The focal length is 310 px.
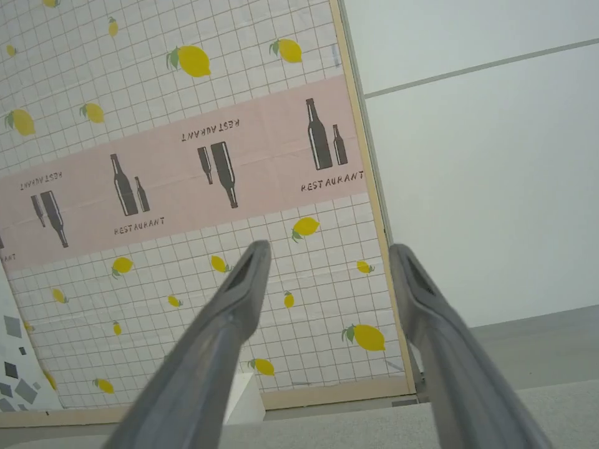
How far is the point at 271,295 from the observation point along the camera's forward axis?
894 millimetres

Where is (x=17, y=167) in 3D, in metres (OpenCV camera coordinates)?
(-0.874, -0.177, 0.978)

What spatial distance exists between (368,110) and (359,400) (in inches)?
33.92

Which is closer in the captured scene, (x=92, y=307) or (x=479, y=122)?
(x=479, y=122)

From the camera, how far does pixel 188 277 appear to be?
3.068ft

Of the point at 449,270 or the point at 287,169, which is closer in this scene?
the point at 287,169

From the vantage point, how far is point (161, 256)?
0.939m

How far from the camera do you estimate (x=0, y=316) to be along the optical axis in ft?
3.611

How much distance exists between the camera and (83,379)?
1.087 metres

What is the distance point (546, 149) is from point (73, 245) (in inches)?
57.27

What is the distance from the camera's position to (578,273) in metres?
0.873

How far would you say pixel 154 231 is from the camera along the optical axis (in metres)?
0.929

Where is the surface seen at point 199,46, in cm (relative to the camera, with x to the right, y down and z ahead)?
(-26.3, -47.0, 81.8)

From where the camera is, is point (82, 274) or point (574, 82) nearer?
point (574, 82)

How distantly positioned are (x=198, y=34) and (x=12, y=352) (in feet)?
4.149

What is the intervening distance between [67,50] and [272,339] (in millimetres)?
1018

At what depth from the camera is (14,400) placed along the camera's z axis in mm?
1180

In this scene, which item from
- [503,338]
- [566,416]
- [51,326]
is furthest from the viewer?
[51,326]

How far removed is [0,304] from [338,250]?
3.907 ft

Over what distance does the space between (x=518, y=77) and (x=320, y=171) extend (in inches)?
24.88

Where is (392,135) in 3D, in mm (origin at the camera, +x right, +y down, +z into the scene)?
(284, -270, 917)

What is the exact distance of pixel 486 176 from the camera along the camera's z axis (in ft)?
2.899

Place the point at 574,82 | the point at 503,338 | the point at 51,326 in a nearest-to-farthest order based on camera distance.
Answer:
the point at 574,82 < the point at 503,338 < the point at 51,326
